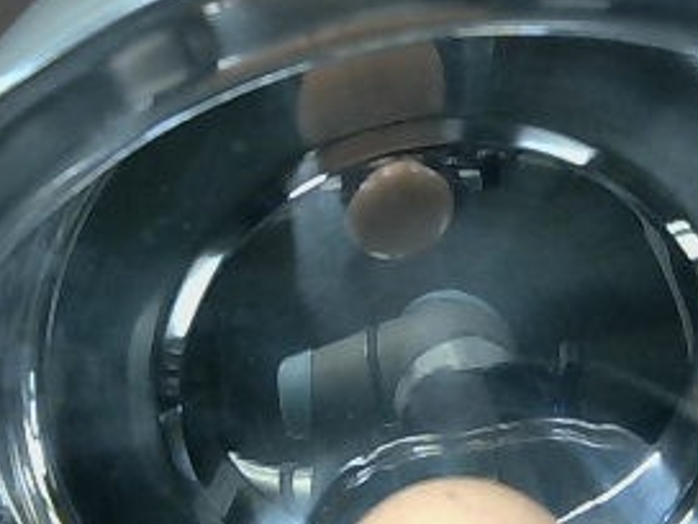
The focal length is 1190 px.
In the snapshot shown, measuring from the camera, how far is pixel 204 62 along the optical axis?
0.159 m

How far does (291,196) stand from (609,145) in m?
0.070

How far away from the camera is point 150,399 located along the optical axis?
0.279 metres

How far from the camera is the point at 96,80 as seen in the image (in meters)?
0.158

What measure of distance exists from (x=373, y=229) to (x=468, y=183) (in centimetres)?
2.4

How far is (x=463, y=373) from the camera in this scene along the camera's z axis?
0.919ft

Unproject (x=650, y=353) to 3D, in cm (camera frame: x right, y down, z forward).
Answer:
(7.1, 2.2, 28.0)

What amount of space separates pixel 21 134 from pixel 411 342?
0.444ft

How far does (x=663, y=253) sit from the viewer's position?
0.883 feet

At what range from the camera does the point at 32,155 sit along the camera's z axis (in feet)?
0.537

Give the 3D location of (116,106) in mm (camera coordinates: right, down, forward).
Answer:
(-31, -21, 162)

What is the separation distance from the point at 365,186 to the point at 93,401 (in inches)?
3.13

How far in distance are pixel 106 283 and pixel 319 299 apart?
1.88 inches

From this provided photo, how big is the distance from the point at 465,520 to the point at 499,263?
130 millimetres

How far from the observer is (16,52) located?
0.552 ft

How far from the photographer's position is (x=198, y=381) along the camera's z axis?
280 millimetres

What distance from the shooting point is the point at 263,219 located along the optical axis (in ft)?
0.866

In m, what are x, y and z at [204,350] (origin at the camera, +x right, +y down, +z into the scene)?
(-0.034, 0.021, 0.277)
